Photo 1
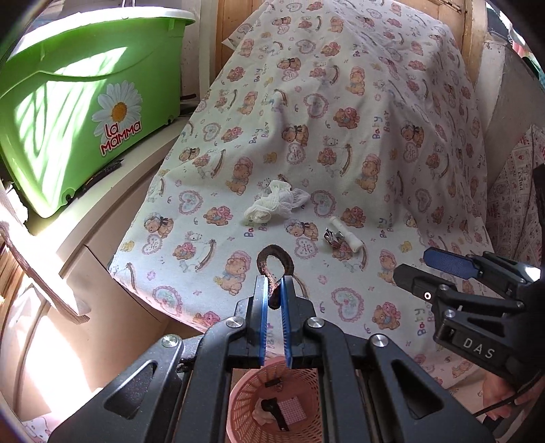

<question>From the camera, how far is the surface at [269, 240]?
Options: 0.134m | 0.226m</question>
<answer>0.226m</answer>
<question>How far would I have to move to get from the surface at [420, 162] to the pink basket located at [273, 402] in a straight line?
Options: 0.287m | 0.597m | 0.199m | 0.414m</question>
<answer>0.597m</answer>
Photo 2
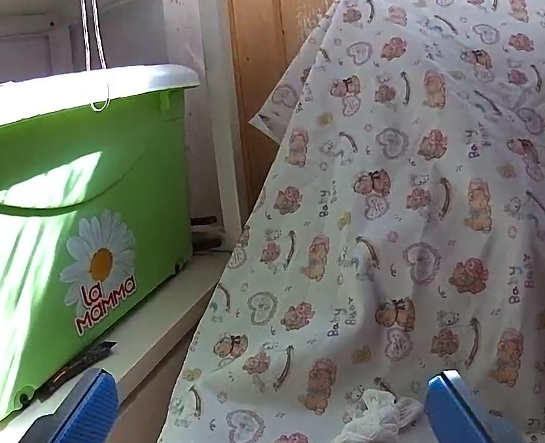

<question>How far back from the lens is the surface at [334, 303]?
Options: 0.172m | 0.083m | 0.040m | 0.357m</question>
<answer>0.357m</answer>
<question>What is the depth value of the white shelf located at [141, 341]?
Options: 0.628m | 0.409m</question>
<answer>0.409m</answer>
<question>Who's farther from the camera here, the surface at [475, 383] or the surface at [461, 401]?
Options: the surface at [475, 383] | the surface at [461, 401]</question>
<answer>the surface at [475, 383]</answer>
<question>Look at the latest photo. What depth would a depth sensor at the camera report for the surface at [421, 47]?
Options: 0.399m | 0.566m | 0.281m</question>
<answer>0.399m</answer>
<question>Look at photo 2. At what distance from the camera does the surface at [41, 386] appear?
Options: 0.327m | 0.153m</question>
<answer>0.327m</answer>
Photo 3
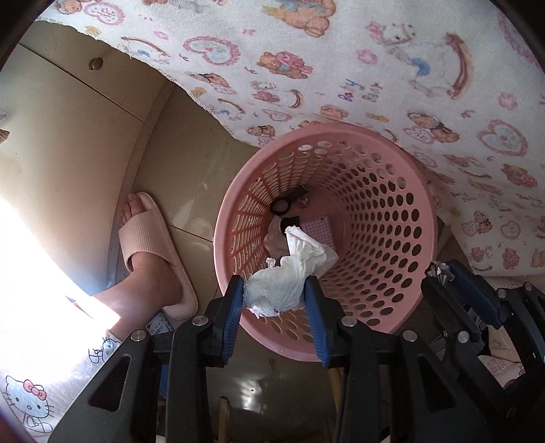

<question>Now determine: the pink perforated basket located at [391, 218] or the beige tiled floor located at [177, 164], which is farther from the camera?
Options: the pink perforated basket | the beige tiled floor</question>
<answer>the beige tiled floor</answer>
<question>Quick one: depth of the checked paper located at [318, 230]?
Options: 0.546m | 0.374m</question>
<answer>0.374m</answer>
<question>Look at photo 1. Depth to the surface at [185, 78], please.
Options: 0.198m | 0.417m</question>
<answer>0.417m</answer>
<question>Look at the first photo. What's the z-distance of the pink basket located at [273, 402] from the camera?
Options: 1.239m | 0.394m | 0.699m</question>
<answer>0.394m</answer>
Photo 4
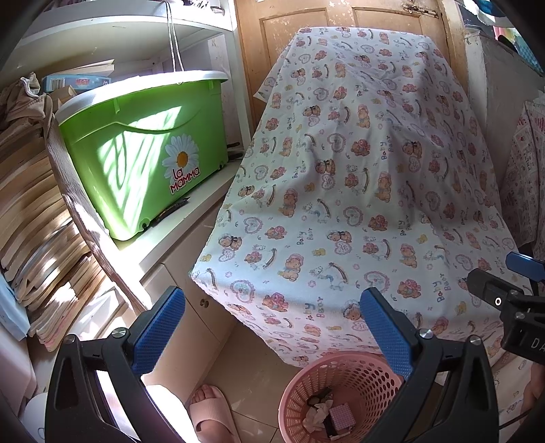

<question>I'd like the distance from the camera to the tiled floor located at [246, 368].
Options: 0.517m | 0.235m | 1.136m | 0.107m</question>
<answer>0.517m</answer>
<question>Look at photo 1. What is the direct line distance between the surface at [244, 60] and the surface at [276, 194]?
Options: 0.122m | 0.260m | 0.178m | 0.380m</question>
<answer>0.260m</answer>
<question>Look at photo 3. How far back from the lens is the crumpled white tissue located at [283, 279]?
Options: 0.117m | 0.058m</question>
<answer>0.117m</answer>
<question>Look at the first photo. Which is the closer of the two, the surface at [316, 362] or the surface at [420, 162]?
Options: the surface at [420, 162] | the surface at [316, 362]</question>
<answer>the surface at [316, 362]</answer>
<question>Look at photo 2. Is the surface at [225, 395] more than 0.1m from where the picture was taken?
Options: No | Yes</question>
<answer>Yes</answer>
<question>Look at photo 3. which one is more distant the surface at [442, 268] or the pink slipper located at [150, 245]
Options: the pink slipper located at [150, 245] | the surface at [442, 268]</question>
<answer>the pink slipper located at [150, 245]</answer>
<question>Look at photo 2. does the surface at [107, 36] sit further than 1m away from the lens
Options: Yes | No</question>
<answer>No</answer>
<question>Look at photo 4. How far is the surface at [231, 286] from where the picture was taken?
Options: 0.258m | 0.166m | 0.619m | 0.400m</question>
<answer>0.258m</answer>
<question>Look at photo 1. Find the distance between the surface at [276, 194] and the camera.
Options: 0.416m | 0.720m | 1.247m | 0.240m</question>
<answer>0.240m</answer>
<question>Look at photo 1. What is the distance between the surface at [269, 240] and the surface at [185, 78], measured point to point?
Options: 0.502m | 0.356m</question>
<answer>0.502m</answer>
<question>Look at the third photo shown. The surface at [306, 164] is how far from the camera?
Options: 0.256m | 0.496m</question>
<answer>0.256m</answer>
